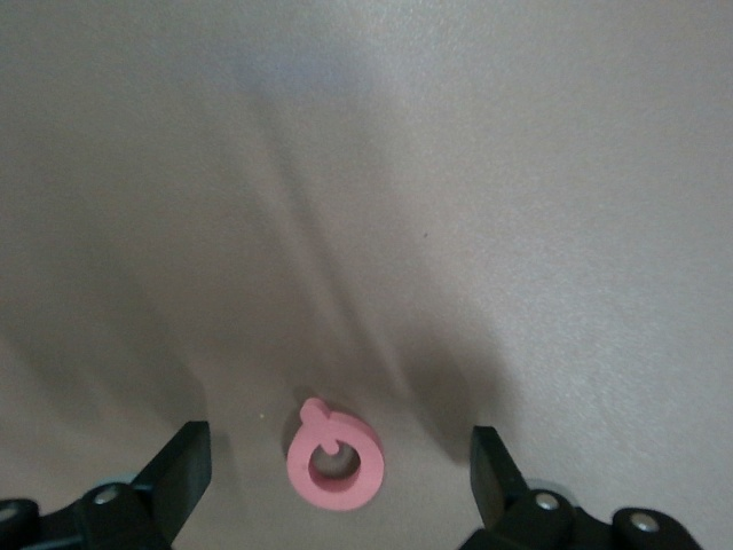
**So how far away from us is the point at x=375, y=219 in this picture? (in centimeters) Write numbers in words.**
Fourteen centimetres.

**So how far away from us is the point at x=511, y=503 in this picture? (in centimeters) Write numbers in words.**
Eleven centimetres.

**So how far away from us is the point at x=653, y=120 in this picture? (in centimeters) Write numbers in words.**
Thirteen centimetres.

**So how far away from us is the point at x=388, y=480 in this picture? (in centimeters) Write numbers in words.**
Fifteen centimetres.

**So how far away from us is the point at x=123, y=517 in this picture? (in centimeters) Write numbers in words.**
Ten centimetres.

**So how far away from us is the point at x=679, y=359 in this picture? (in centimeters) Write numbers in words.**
Fourteen centimetres.

